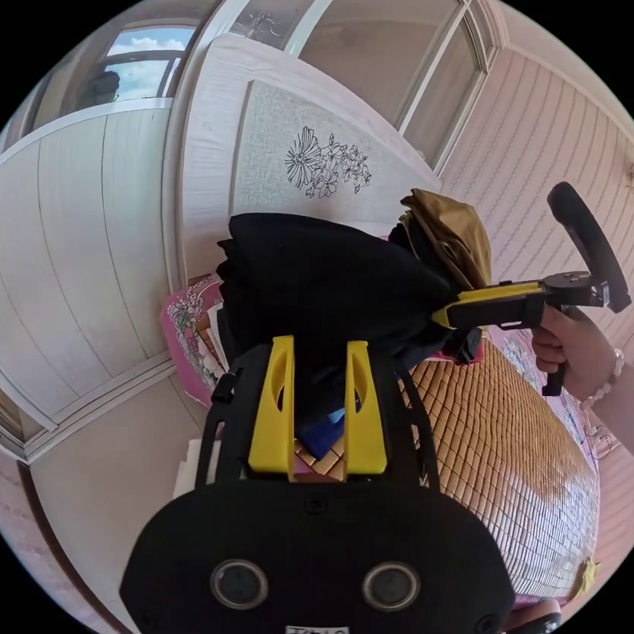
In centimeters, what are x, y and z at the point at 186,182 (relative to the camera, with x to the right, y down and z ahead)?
(-27.2, -28.6, 35.1)

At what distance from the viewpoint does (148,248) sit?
436mm

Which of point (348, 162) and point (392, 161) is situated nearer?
point (348, 162)

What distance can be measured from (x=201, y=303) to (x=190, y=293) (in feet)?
0.17

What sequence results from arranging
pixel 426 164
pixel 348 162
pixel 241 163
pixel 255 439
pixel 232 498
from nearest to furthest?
pixel 232 498, pixel 255 439, pixel 241 163, pixel 348 162, pixel 426 164

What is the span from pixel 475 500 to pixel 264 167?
85.1 cm

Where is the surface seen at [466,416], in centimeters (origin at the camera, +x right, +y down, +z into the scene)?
(34.8, 22.5, 38.2)

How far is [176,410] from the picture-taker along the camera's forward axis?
650 millimetres

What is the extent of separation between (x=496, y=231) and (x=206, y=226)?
6.415 ft

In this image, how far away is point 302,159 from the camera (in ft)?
1.63

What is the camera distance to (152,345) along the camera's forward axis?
62.8 cm

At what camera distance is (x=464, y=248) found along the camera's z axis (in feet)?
1.12

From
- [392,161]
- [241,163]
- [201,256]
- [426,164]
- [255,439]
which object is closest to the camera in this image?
[255,439]

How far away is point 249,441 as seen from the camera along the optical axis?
0.06 m

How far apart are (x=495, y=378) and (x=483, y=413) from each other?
0.23 m

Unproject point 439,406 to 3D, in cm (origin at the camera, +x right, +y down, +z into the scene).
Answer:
(26.5, 18.8, 38.6)

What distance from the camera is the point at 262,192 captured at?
48.6cm

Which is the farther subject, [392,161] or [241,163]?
[392,161]

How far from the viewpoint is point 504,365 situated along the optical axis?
0.63 meters

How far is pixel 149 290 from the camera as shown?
1.683 feet

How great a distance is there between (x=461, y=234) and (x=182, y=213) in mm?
618

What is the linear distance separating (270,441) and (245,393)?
0.081 feet

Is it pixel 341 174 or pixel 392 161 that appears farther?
pixel 392 161
